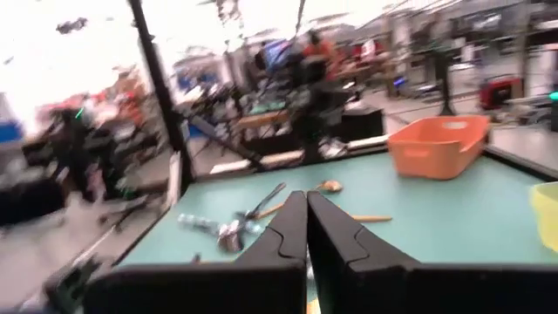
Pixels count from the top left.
Estimate, in the real 3D scene, the distance from the spot at (205, 101) to the spot at (477, 15). I need it in m. A rough figure will do. Digits only. 4.4
Which one is more distant from the lens: the spot at (205, 101) or the spot at (71, 188)? spot at (205, 101)
If I'm looking through this camera, how far away is the spot at (511, 26), in m? A rough figure will do. Digits only. 4.0
How far off is the spot at (511, 26) from the spot at (27, 34), in m? A rough figure will do. Digits only. 6.5
Estimate how far from the lens the spot at (207, 253) is. I need it in m. A rough figure will do. Digits only. 0.5
Estimate how far from the lens the spot at (323, 72) is. I need it in m. A rough figure will do. Digits only. 0.6
How much further from the lens than the spot at (27, 34) is the spot at (477, 15), in m? A rough figure will do. Digits only. 0.8
